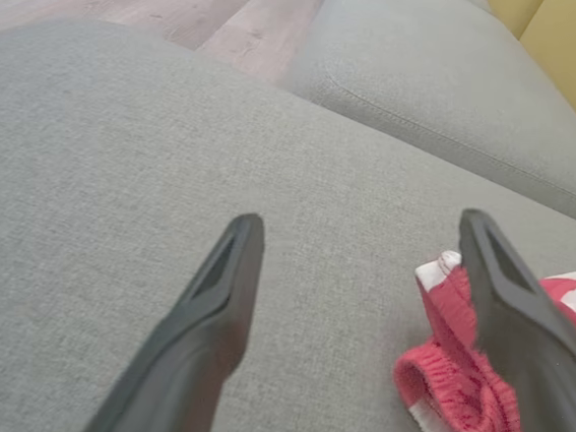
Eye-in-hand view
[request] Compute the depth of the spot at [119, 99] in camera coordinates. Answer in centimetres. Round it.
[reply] about 35 centimetres
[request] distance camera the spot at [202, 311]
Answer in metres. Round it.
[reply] about 0.08 metres
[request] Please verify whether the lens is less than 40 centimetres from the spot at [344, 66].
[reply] nope
